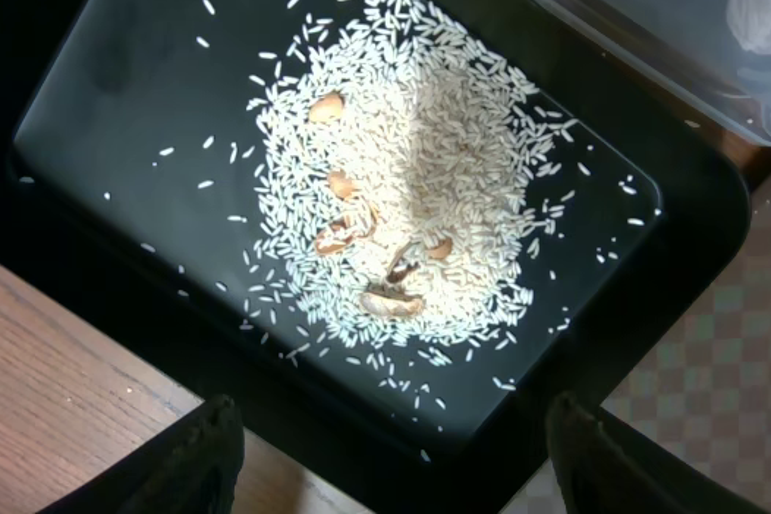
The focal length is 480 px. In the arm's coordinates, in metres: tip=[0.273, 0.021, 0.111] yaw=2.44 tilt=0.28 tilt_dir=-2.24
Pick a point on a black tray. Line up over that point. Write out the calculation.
Black tray: at (37, 226)
Where the gripper would land: (390, 281)
Error right in the image: about -0.151 m
Error up in the image: about 0.024 m
Image right, in the arm's axes = (cos(yaw), sin(yaw)) = (cos(2.44), sin(2.44)) = (-0.764, 0.645)
Image up, in the arm's axes = (-sin(yaw), cos(yaw)) = (-0.645, -0.764)
Move = error right * image right + error up * image up = -0.151 * (-0.764, 0.645) + 0.024 * (-0.645, -0.764) = (0.100, -0.116) m
Goal = tip + move = (0.273, 0.021) + (0.100, -0.116) = (0.373, -0.095) m
Distance to move = sqrt(0.100^2 + (-0.116)^2) = 0.153 m
Lined up already (within 0.02 m)? 0.153 >= 0.02, so no
